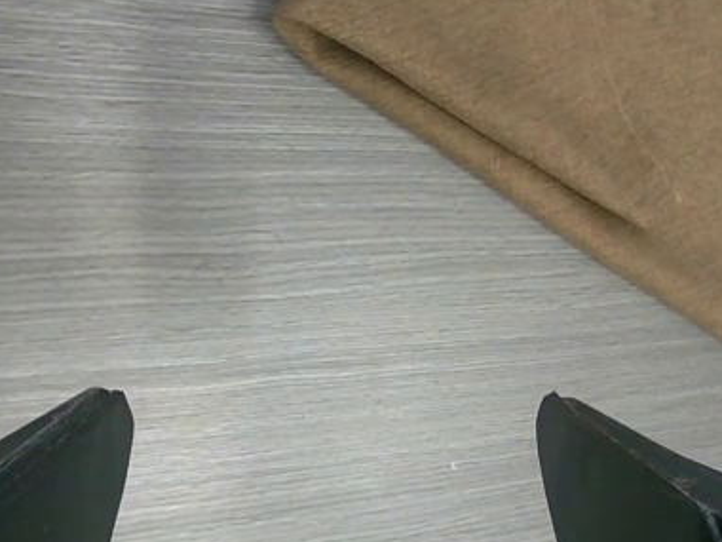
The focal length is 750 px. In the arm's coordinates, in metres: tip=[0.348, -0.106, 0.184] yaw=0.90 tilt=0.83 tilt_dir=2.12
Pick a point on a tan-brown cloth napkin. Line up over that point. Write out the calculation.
Tan-brown cloth napkin: at (589, 25)
Going straight down, the gripper lands at: (190, 315)
Gap right in the picture ≈ 0.188 m
Gap up in the picture ≈ 0.131 m
Picture right, in the arm's axes = (cos(yaw), sin(yaw)) = (cos(0.90), sin(0.90)) = (0.622, 0.783)
Picture up, in the arm's axes = (-sin(yaw), cos(yaw)) = (-0.783, 0.622)
Move = gap right × picture right + gap up × picture up = 0.188 × (0.622, 0.783) + 0.131 × (-0.783, 0.622) = (0.014, 0.229) m
New position = tip + move = (0.348, -0.106) + (0.014, 0.229) = (0.362, 0.123) m
Length of the move = √(0.014² + 0.229²) = 0.229 m
Lined up already (within 0.02 m)? 0.229 ≥ 0.02, so no
